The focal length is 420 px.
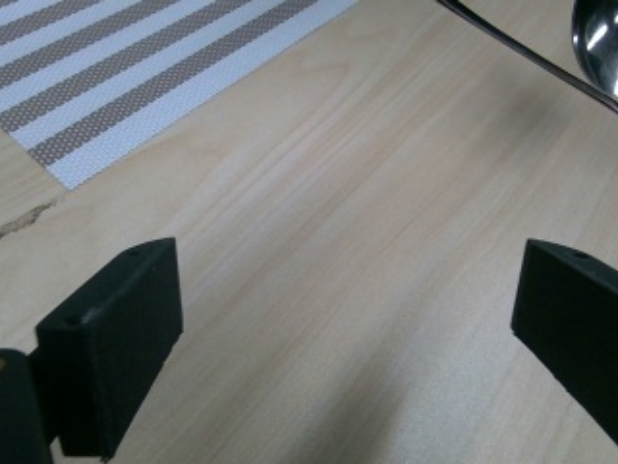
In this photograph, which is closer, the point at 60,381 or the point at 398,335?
the point at 60,381

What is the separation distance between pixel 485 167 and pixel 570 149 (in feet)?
0.161

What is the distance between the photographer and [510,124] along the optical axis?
20.1cm

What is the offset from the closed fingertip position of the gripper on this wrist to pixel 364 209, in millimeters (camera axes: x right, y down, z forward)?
(12, -16, 53)

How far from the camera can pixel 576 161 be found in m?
0.195

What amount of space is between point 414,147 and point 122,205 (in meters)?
0.123

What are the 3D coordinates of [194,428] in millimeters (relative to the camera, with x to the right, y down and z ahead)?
(-33, 57, 122)

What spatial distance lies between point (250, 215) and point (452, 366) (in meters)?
0.089

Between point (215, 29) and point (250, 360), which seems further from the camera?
point (215, 29)

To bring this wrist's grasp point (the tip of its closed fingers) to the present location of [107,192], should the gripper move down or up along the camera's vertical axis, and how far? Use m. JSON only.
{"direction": "up", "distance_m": 0.022}

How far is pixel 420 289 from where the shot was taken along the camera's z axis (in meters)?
0.153

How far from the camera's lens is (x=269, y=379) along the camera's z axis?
0.429 ft

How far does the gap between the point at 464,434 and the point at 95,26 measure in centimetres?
22.8

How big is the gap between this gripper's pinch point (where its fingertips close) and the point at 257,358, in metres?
0.047

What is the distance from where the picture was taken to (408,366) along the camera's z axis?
5.45 inches

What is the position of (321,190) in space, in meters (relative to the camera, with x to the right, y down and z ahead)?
(0.005, -0.017, 0.168)

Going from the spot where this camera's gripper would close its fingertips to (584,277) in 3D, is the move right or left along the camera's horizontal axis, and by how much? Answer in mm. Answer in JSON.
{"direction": "right", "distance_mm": 41}

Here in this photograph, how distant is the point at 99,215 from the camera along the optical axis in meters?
0.150

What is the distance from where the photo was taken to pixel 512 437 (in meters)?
0.132

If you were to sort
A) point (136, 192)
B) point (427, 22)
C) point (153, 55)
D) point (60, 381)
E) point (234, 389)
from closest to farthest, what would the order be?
1. point (60, 381)
2. point (234, 389)
3. point (136, 192)
4. point (153, 55)
5. point (427, 22)

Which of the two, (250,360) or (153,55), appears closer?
(250,360)

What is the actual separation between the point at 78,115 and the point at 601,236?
0.733ft

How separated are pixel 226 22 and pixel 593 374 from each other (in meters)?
0.209

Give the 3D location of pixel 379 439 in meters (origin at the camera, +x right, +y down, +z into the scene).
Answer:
(0.021, 0.063, 0.127)

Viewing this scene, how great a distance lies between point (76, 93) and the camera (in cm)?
17.5

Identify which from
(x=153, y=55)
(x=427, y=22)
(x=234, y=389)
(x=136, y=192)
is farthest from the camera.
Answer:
(x=427, y=22)

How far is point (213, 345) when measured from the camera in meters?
0.134
